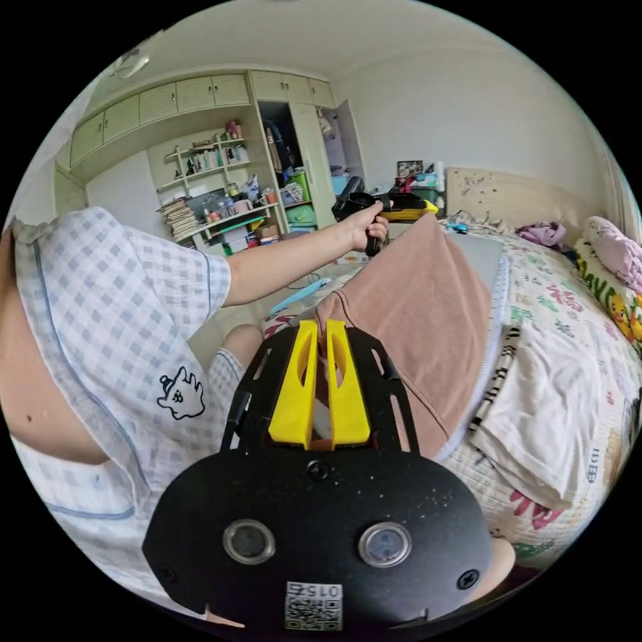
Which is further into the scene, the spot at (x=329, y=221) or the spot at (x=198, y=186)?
the spot at (x=329, y=221)
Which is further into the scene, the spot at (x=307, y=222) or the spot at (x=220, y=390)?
the spot at (x=307, y=222)
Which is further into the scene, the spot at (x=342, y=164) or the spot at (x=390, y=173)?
the spot at (x=342, y=164)
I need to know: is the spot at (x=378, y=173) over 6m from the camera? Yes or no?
no
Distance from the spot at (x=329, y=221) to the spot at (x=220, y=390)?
2.88m
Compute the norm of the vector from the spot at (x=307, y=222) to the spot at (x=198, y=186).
1.66m
